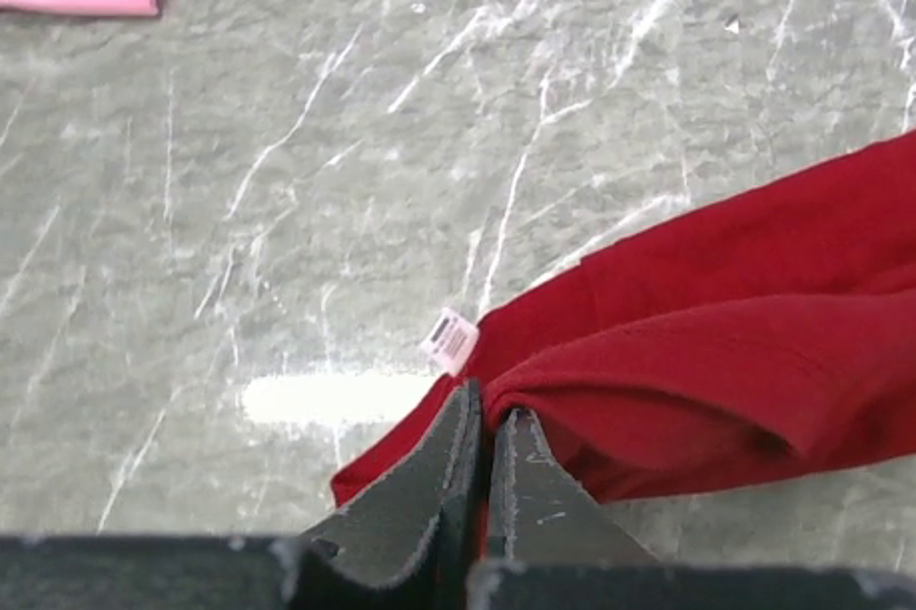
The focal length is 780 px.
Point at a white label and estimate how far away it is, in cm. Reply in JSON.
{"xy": [454, 337], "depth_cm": 39.4}
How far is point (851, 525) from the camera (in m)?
0.369
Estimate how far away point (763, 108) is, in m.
0.423
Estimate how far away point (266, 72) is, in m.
0.434
